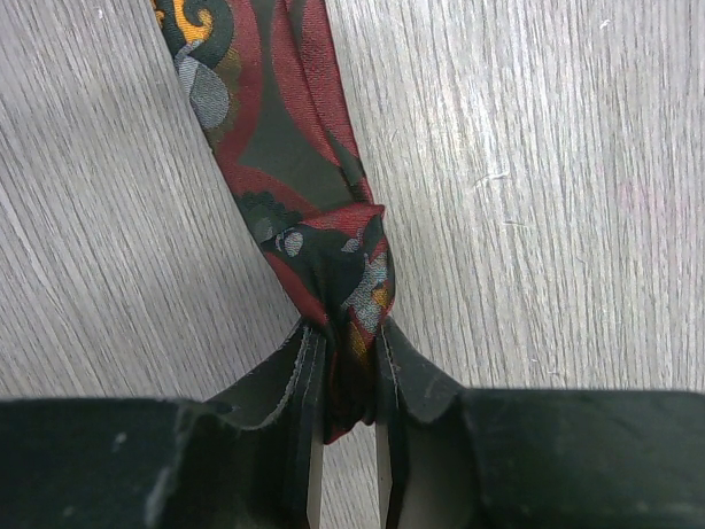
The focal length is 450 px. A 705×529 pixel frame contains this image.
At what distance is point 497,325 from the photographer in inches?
5.97

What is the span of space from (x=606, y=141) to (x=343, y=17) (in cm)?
8.7

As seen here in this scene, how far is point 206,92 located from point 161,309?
7.2 cm

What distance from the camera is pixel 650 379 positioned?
0.157m

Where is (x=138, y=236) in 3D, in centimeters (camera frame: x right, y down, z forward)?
(-6.9, -0.9, 14.5)

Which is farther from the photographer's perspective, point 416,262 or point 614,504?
point 416,262

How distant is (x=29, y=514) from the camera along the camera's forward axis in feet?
0.097

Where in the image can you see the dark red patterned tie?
(278, 140)

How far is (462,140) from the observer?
0.136 meters

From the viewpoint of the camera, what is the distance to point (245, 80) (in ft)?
0.405

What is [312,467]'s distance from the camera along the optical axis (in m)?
0.081

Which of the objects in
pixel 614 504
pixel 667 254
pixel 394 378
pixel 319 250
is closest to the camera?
pixel 614 504

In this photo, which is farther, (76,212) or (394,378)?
(76,212)

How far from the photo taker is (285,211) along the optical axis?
0.132 metres

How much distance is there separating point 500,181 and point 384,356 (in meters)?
0.071

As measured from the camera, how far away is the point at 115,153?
0.138 metres

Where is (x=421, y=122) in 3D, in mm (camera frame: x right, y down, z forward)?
(21, -43, 135)
